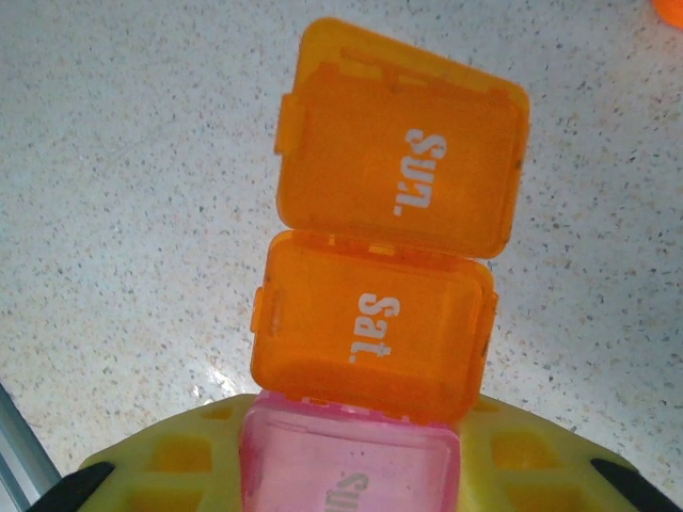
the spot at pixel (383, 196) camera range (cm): 7
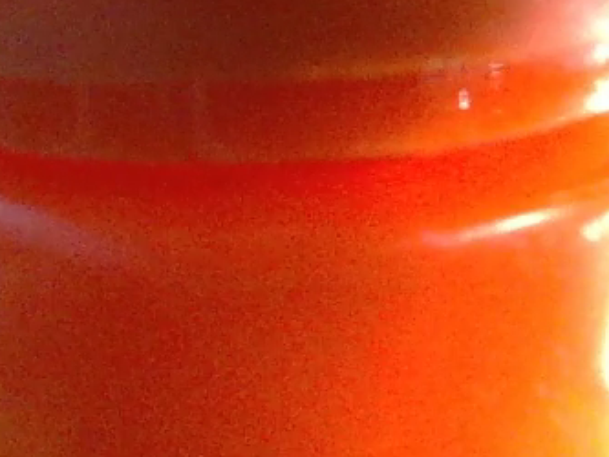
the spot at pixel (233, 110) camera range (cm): 5
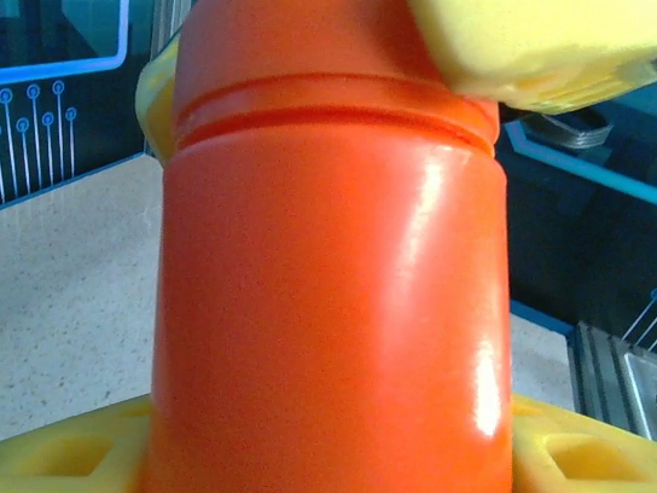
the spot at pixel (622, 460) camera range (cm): 6
